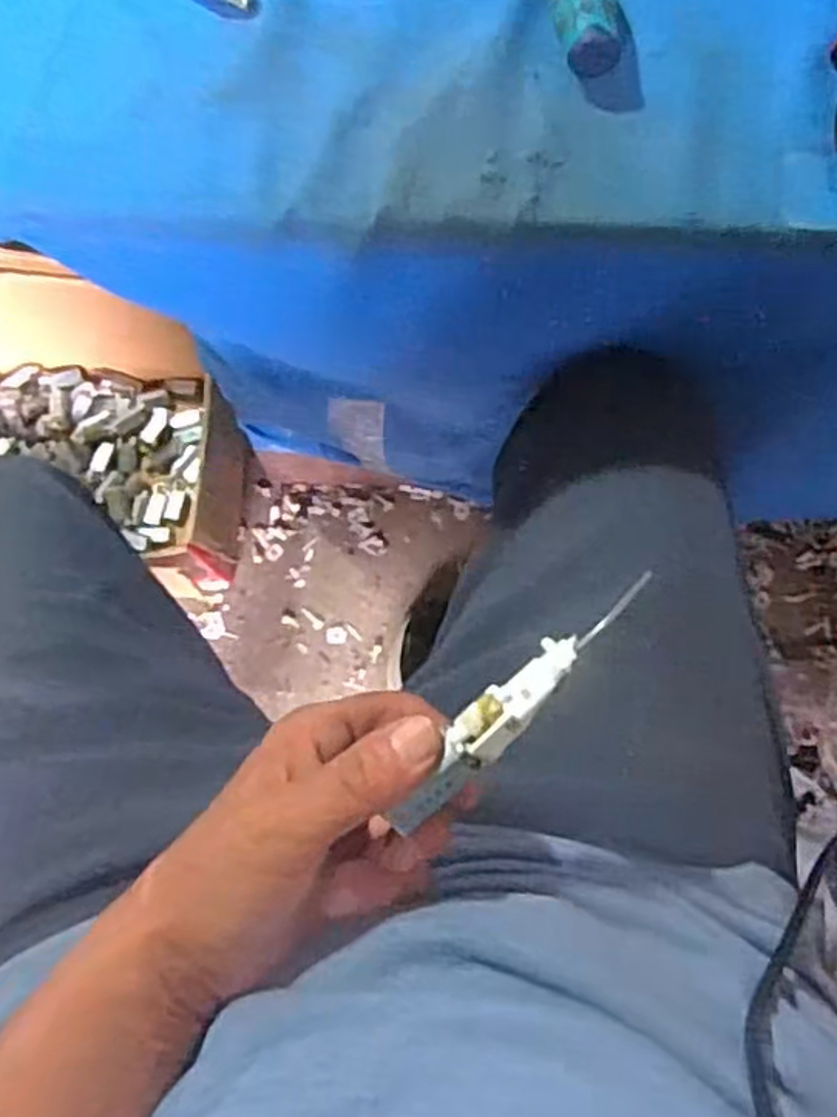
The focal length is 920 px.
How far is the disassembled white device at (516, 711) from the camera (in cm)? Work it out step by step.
Opposite edges: (379, 837), (645, 572)
Real span ≈ 12.7 cm
Span in the image = √((645 - 379)² + (837 - 572)²) = 375 px
Distance = focal length × real span / span in the image = 920 × 12.7 / 375 = 31.2 cm
